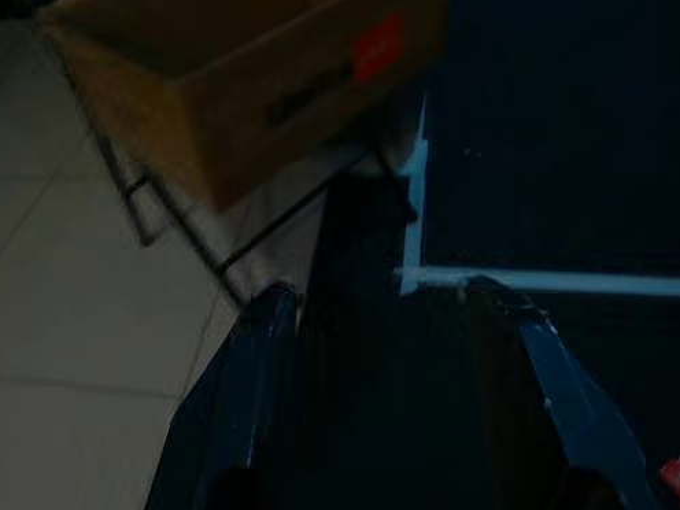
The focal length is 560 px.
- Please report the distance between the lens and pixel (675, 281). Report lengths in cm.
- roughly 91.6 centimetres
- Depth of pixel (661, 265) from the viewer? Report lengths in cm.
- roughly 94.0 centimetres
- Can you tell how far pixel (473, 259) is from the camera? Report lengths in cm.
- roughly 100.2 centimetres
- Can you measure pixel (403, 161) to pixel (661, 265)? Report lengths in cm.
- roughly 52.8 centimetres
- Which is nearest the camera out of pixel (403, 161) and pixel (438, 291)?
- pixel (438, 291)
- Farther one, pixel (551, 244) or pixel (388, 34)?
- pixel (551, 244)
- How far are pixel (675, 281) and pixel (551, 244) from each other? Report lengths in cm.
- roughly 19.9 centimetres
